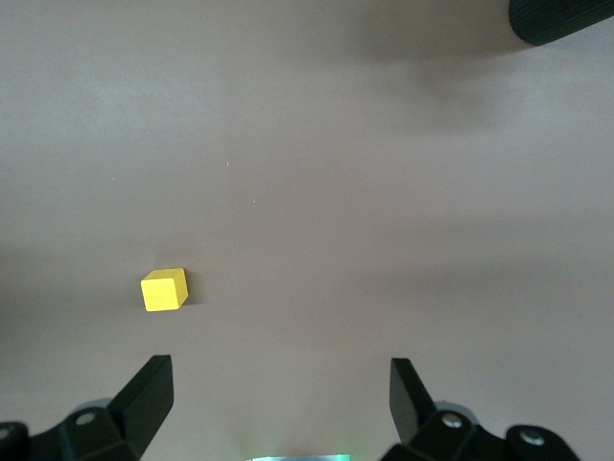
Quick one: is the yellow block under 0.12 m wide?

yes

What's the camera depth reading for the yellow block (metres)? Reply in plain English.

The yellow block has a depth from the camera of 0.538 m.

